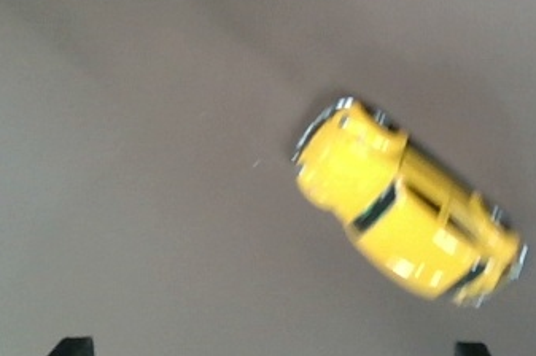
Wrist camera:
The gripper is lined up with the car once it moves two inches right and one inch up.
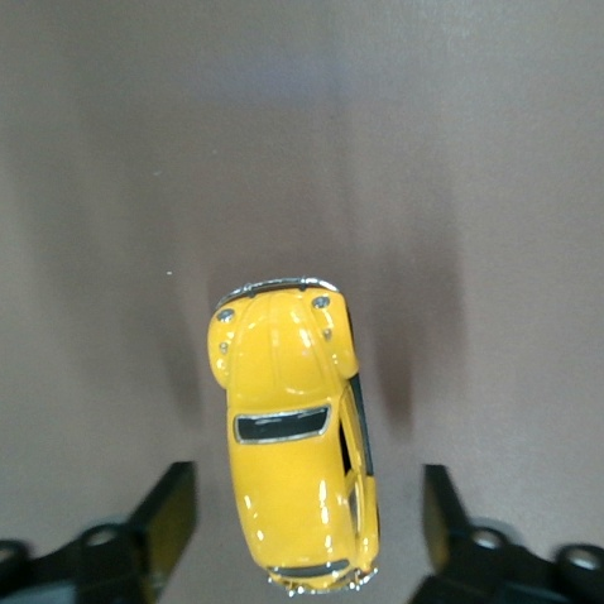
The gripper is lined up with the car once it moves zero inches left and one inch up.
